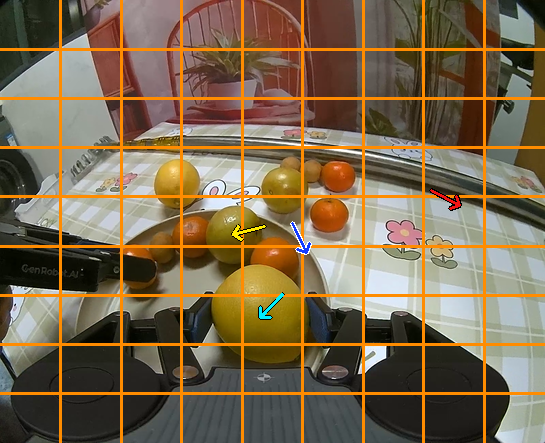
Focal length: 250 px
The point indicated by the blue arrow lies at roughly 19.6 centimeters from the camera.
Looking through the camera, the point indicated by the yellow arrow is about 19.5 centimeters away.
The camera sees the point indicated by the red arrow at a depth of 24.8 centimeters.
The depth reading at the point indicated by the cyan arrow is 11.1 centimeters.
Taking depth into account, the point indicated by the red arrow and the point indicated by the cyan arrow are 29.4 centimeters apart.
